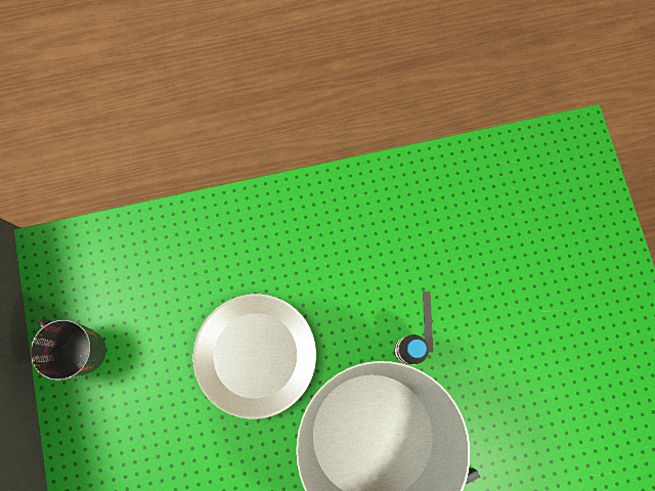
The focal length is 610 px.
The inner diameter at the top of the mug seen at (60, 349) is 9.6 centimetres.
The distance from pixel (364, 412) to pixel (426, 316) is 20.8 centimetres.
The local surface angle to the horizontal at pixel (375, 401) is 0°.
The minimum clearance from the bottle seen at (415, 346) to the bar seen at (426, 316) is 0.6 centimetres.
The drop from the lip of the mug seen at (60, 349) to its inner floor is 10.2 centimetres.
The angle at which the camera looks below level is 78°.
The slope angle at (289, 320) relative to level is 21°.
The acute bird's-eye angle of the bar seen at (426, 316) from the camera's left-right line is 89°.
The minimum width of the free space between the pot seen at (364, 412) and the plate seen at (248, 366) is 3.3 centimetres.
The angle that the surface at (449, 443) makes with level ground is 84°.
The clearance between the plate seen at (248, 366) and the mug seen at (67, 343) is 15.9 centimetres.
